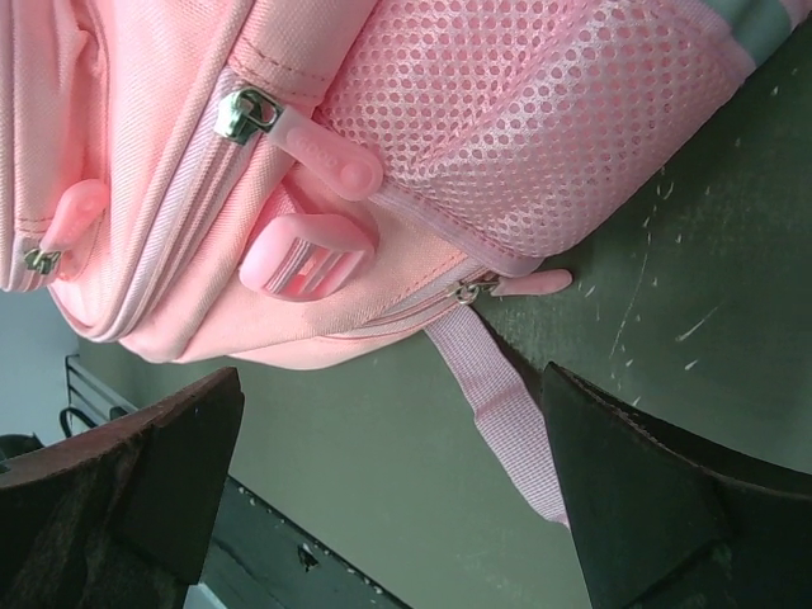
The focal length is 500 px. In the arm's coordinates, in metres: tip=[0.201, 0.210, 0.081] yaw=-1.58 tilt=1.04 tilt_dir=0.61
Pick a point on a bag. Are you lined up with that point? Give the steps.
Bag: at (381, 127)
Spot straight below the gripper: (517, 346)
Error right in the picture ~ 0.010 m, ignoring height (the point only appears left of the landing spot because of the viewpoint)
Error up in the picture ~ 0.066 m
Picture right, in the arm's axes = (cos(yaw), sin(yaw)) = (cos(-1.58), sin(-1.58)) = (-0.009, -1.000)
Picture up, in the arm's axes = (-sin(yaw), cos(yaw)) = (1.000, -0.009)
Move = error right * picture right + error up * picture up = 0.010 * (-0.009, -1.000) + 0.066 * (1.000, -0.009) = (0.066, -0.011) m
New position = tip + move = (0.201, 0.210) + (0.066, -0.011) = (0.267, 0.199) m
Distance to move = sqrt(0.066**2 + (-0.011)**2) = 0.067 m
Lined up (within 0.02 m)? 0.067 >= 0.02, so no
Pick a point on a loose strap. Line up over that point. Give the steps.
Loose strap: at (508, 419)
Spot straight below the gripper: (517, 346)
Error right in the picture ~ 0.002 m
Error up in the picture ~ -0.028 m
Picture right, in the arm's axes = (cos(yaw), sin(yaw)) = (cos(-1.58), sin(-1.58)) = (-0.009, -1.000)
Picture up, in the arm's axes = (-sin(yaw), cos(yaw)) = (1.000, -0.009)
Move = error right * picture right + error up * picture up = 0.002 * (-0.009, -1.000) + (-0.028) * (1.000, -0.009) = (-0.028, -0.002) m
New position = tip + move = (0.201, 0.210) + (-0.028, -0.002) = (0.173, 0.208) m
Distance to move = sqrt((-0.028)**2 + (-0.002)**2) = 0.028 m
Already lined up (within 0.02 m)? 0.028 >= 0.02, so no
